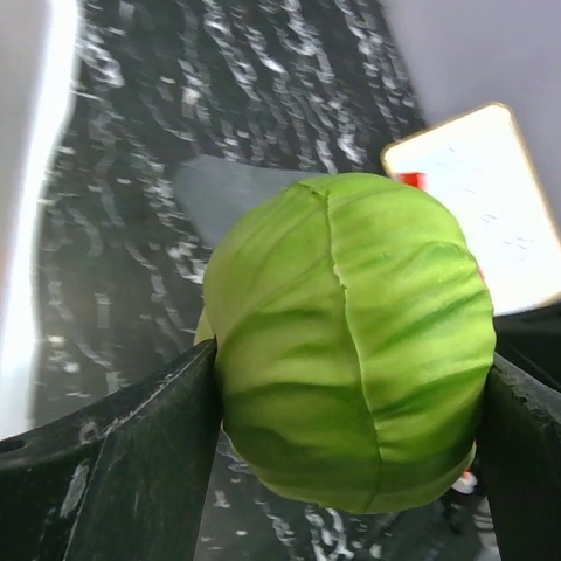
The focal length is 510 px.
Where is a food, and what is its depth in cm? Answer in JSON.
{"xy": [348, 316], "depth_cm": 10.7}
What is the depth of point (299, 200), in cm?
12.4
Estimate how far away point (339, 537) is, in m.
0.502
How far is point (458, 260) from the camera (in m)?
0.121
